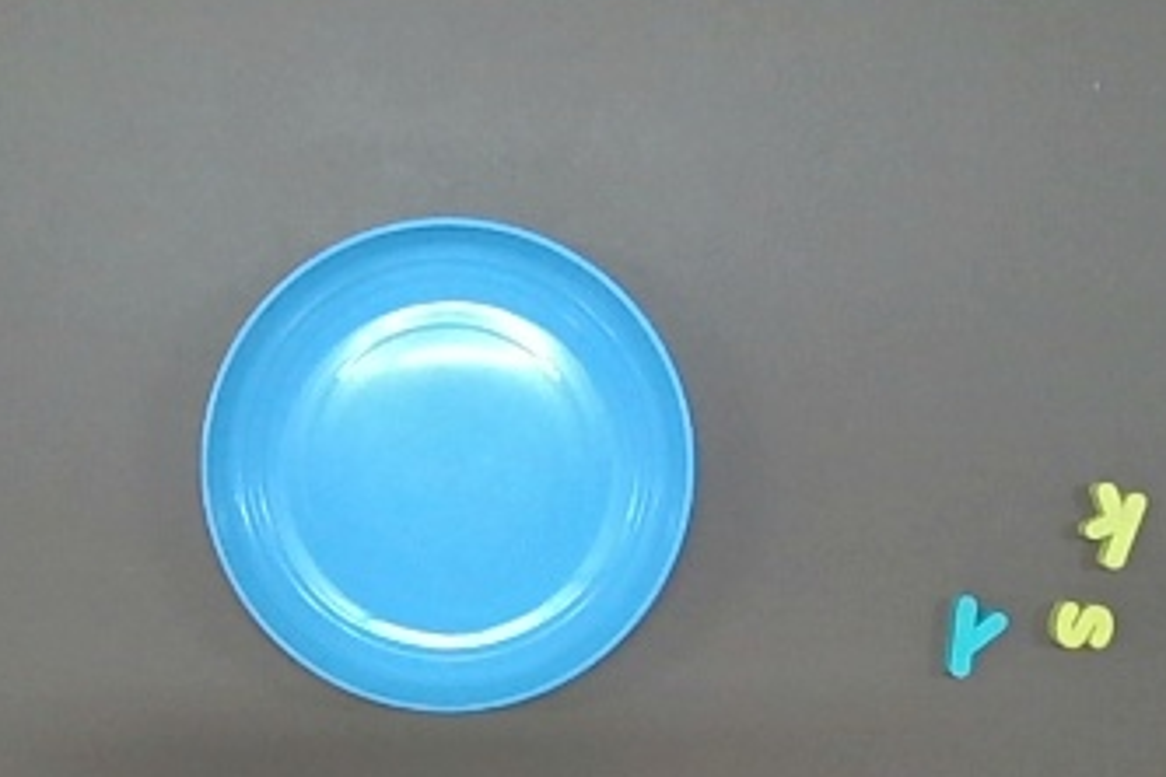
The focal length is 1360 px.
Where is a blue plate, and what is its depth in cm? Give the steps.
Position in the image: (446, 435)
Opposite edges: (448, 222), (448, 712)
Apparent size = 712 - 222 = 490 px
True size: about 19.8 cm
Distance = focal length * true size / apparent size = 1360 * 19.8 / 490 = 55.0 cm
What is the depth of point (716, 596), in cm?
57.6
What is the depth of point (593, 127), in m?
0.552
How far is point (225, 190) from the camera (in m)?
0.554
